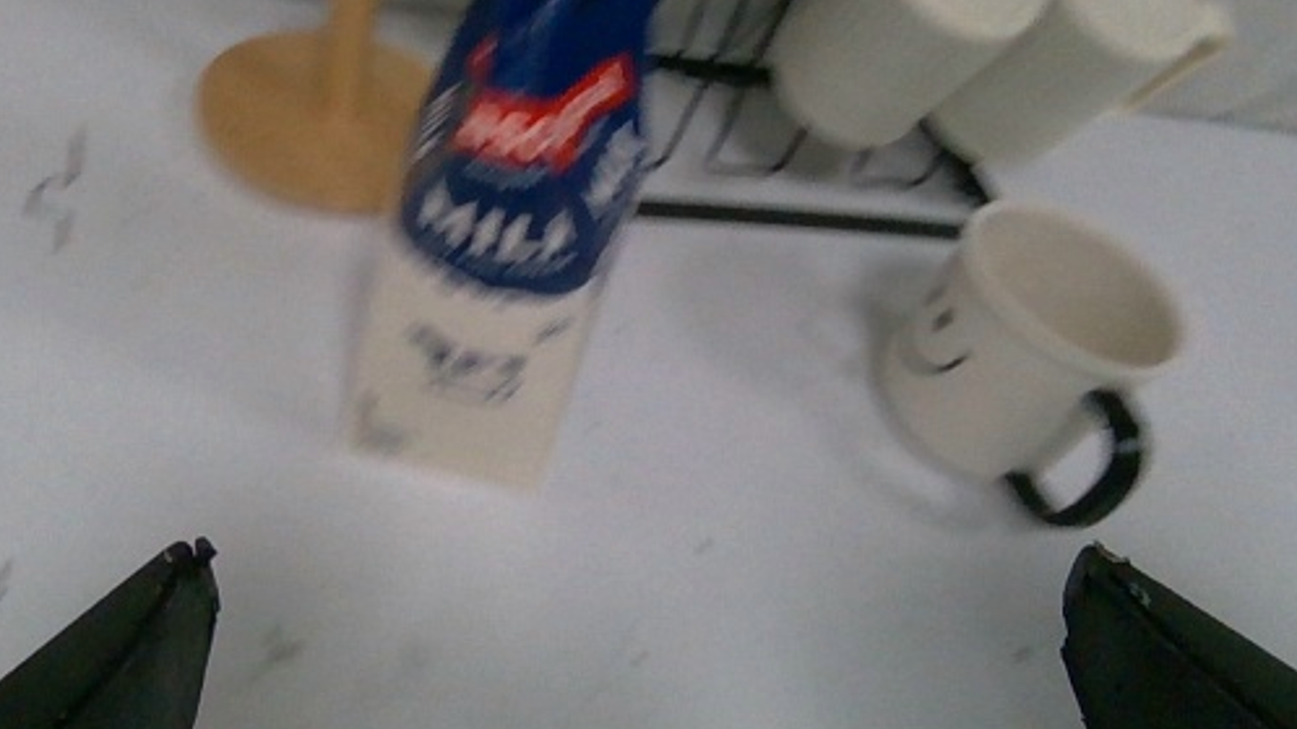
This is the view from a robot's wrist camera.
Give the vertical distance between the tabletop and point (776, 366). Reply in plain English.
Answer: It's 0.0 cm up.
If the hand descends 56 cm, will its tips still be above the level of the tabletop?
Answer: No.
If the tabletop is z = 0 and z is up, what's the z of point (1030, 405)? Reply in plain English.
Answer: It's 5.7 cm up.
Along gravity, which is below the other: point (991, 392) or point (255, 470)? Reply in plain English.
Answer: Point (255, 470) is lower.
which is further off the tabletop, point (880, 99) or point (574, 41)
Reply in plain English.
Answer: Point (574, 41) is higher.
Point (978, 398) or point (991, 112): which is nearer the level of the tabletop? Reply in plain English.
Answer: It's point (978, 398).
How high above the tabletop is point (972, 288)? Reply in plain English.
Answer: Its height is 8.0 cm.
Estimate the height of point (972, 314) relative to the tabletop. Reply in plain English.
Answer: Its height is 7.3 cm.
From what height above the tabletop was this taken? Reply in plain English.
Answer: It's 31.9 cm up.
